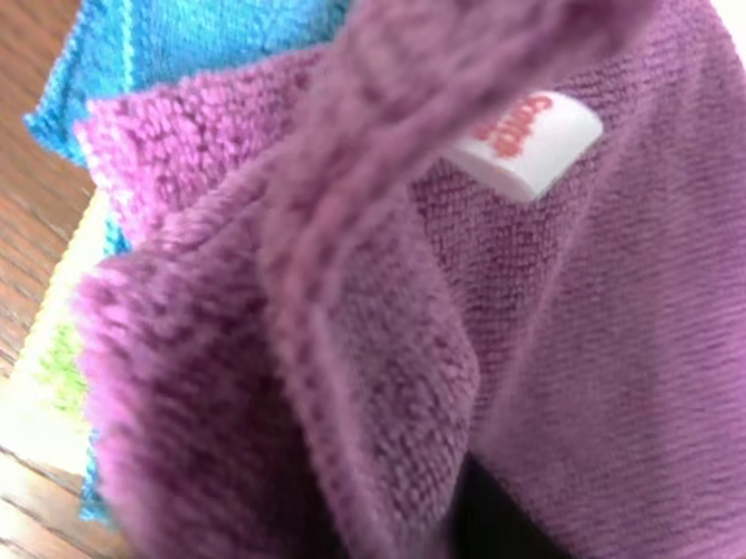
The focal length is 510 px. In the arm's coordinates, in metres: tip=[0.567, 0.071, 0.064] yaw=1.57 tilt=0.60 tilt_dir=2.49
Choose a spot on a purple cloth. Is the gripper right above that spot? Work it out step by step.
Purple cloth: pixel (678, 420)
Where the gripper would land: (262, 386)
Offset right in the image ≈ 0.066 m
Offset up in the image ≈ 0.006 m (measured in the arm's xy plane; from this camera angle, the point appears below the landing spot)
Image right, in the arm's axes = (cos(yaw), sin(yaw)) = (cos(1.57), sin(1.57)) = (0.001, 1.000)
Image up, in the arm's axes = (-sin(yaw), cos(yaw)) = (-1.000, 0.001)
Move = offset right * image right + offset up * image up = 0.066 * (0.001, 1.000) + 0.006 * (-1.000, 0.001) = (-0.006, 0.066) m
Goal = tip + move = (0.567, 0.071) + (-0.006, 0.066) = (0.561, 0.137) m
Length of the move = sqrt((-0.006)^2 + 0.066^2) = 0.066 m
Lined up (within 0.02 m)? 0.066 >= 0.02, so no
